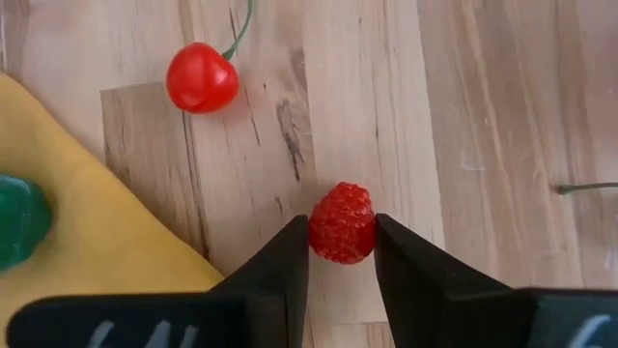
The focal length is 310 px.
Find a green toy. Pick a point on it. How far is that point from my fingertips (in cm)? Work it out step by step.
Where the fingertips would meet: pixel (344, 229), depth ≈ 10.9 cm
Green toy: pixel (19, 217), depth ≈ 10.5 cm
Ahead = object depth - fingertip depth = 10.5 - 10.9 = -0.4 cm
Right of the fingertips ≈ -11.0 cm
Down from the fingertips ≈ -0.4 cm
Straight-line distance = √(ahead² + right² + down²) = √((-0.4)² + (-11.0)² + (-0.4)²) = 11.0 cm
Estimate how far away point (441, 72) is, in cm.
11.5
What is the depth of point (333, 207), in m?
0.10
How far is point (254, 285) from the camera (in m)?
0.06
